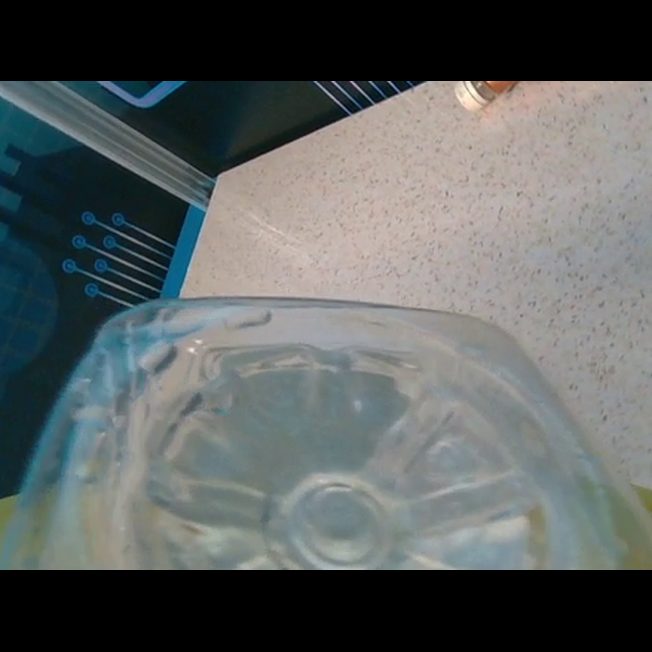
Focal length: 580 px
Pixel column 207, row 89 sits 69.2 centimeters from the camera.
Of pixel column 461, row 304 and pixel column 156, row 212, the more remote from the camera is pixel column 156, row 212.
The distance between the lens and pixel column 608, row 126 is 41.3 centimeters.
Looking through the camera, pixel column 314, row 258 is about 60.6 centimeters away.
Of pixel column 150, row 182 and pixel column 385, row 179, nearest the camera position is pixel column 385, row 179.
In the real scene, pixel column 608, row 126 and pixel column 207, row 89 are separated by 47.1 centimeters, point to point.
